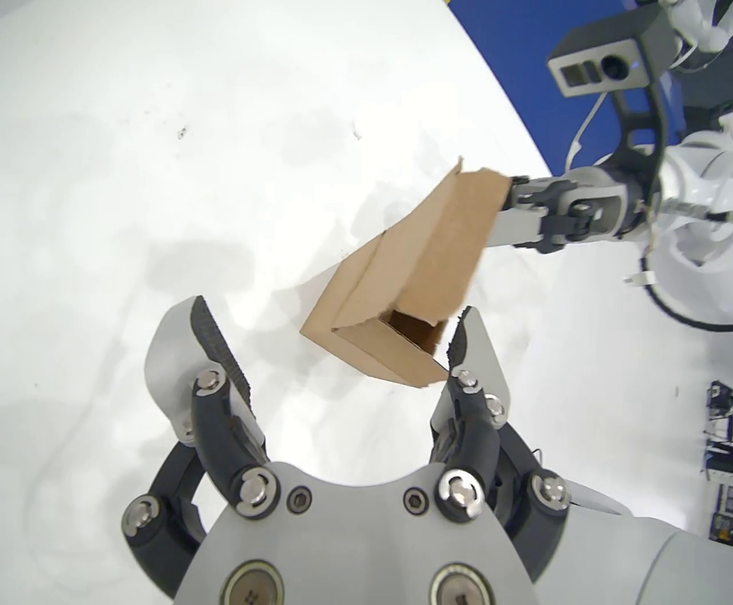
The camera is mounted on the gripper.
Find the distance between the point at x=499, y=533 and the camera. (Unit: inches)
2.1 inches.
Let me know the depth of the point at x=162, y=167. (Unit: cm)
Somewhere near 19.7 centimeters.
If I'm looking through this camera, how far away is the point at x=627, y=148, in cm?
Around 19.1 centimeters.
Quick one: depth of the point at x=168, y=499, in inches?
2.8 inches.
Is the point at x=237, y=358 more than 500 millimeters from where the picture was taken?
No.
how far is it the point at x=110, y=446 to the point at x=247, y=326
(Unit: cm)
Looks like 11.7 centimeters.
